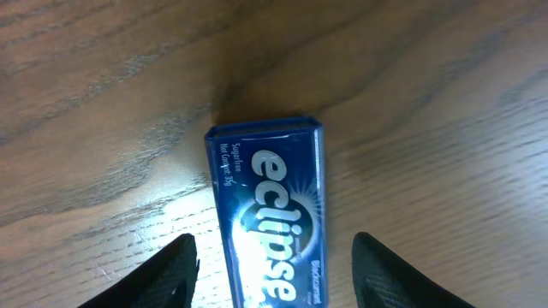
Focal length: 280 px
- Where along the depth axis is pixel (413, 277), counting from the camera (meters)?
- Close to 0.063 meters.
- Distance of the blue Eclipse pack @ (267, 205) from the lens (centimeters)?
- It's roughly 9.6 centimeters from the lens.
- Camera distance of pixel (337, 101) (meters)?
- Maybe 0.108 meters.
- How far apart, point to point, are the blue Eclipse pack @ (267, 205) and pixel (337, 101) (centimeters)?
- My estimate is 4.8 centimeters.
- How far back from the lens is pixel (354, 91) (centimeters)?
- It's 10.7 centimeters away.
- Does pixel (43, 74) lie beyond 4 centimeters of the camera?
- yes
